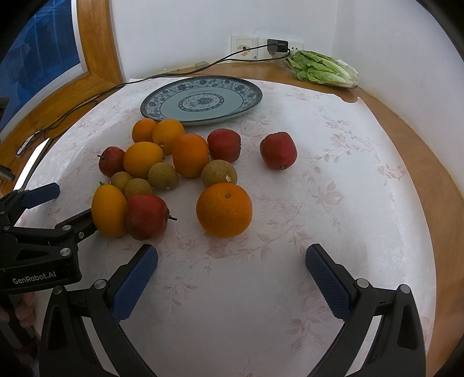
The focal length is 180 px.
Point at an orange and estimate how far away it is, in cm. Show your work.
Pixel: (224, 210)
Endpoints: (196, 210), (252, 210)
Span in the image = 252 - 196 = 56 px
True span: about 3.4 cm
Distance = focal length * true span / span in the image = 180 * 3.4 / 56 = 10.9 cm
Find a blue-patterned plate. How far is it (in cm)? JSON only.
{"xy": [205, 100], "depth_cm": 23.8}
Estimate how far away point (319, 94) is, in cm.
28.3
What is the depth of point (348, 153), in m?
0.173
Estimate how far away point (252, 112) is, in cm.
22.1
